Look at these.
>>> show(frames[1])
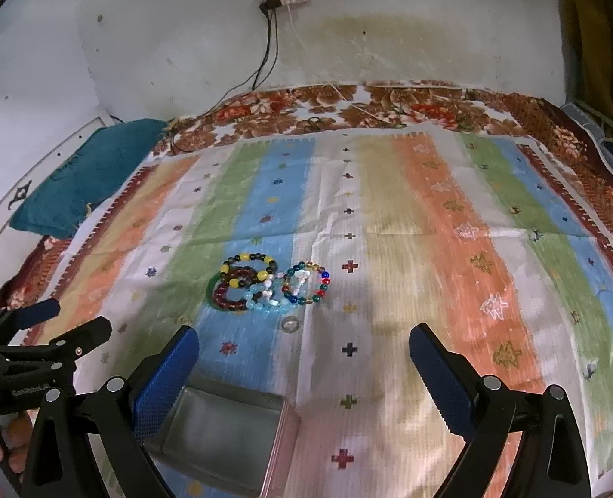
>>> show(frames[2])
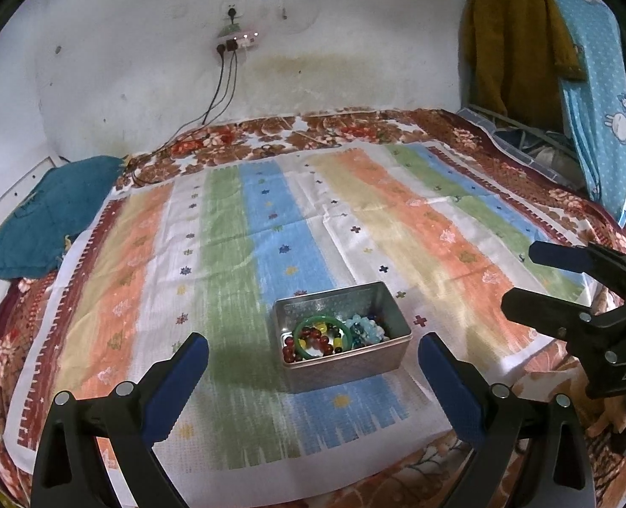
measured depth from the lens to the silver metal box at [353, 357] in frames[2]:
9.7in
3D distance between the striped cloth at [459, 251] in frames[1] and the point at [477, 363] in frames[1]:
6.5in
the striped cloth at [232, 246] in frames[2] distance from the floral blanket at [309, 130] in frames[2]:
26.9in
